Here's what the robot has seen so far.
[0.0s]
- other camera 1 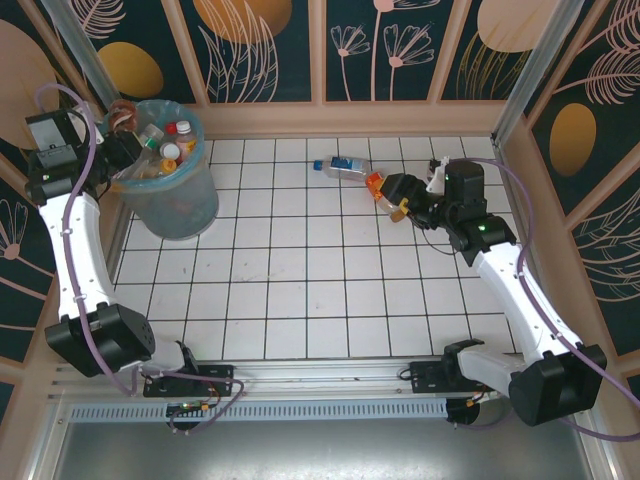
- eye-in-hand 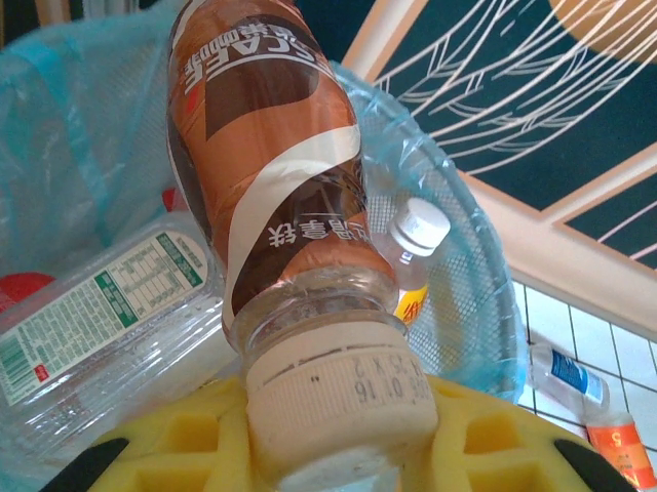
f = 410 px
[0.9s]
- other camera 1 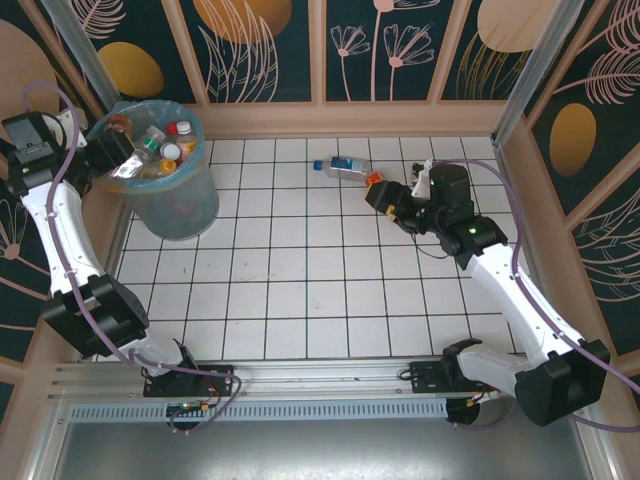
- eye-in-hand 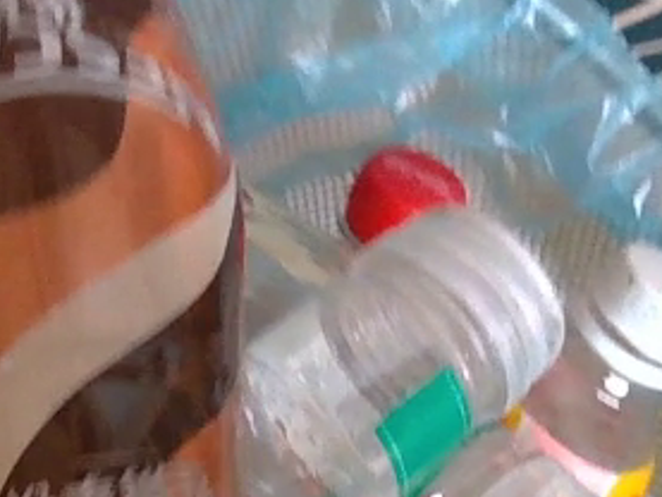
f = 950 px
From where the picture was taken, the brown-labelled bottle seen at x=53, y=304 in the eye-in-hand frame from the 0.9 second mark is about eleven centimetres away.
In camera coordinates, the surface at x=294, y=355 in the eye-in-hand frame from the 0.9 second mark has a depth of sixteen centimetres.
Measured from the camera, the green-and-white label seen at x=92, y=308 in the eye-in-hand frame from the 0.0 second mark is fifteen centimetres away.
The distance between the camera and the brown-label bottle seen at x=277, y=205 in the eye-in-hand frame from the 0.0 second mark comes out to nine centimetres.
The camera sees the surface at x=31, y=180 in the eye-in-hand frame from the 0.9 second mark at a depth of eleven centimetres.
